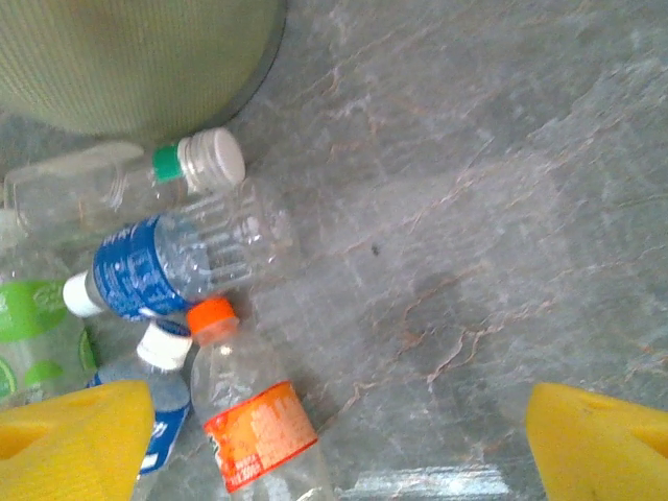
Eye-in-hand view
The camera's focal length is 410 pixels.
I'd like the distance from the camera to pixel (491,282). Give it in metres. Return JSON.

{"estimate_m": 0.257}

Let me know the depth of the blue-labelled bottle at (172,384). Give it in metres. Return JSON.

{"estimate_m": 0.265}

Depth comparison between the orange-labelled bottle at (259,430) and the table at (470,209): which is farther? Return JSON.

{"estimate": "table"}

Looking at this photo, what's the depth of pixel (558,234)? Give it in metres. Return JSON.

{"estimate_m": 0.250}

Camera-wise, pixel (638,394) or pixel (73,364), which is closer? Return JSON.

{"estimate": "pixel (638,394)"}

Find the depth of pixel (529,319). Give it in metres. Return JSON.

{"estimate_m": 0.249}

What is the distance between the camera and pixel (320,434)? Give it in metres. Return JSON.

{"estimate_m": 0.272}

